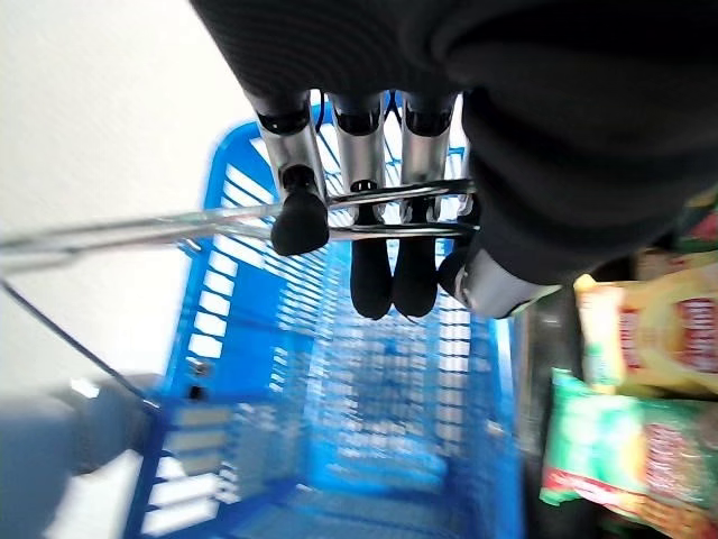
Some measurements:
how far apart the surface at (306, 330) and the surface at (118, 436)
Use a full sentence.

distance from the surface at (306, 330) to the surface at (118, 436) is roughly 23.5 cm

how far apart the surface at (389, 285) and the surface at (386, 203)
Use a full sentence.

distance from the surface at (389, 285) to the surface at (386, 203) is roughly 3.2 cm

how far apart the surface at (414, 253) and the surface at (194, 436)
Use a full sentence.

distance from the surface at (414, 253) to the surface at (194, 436) is roughly 26.9 cm

